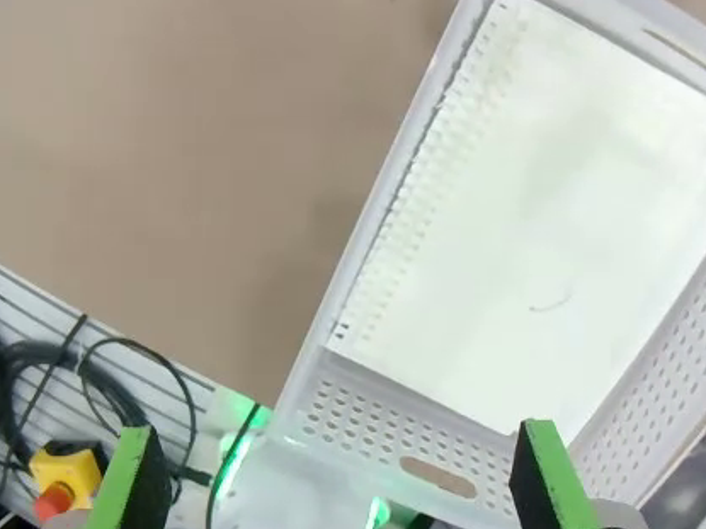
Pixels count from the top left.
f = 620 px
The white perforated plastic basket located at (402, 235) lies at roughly 36 cm from the camera.
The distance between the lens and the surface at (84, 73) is 36 cm.
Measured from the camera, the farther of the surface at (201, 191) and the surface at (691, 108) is the surface at (201, 191).
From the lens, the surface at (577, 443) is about 38 cm away.
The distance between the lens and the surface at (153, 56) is 35 cm.
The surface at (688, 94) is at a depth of 30 cm.
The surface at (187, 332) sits 41 cm from the camera.
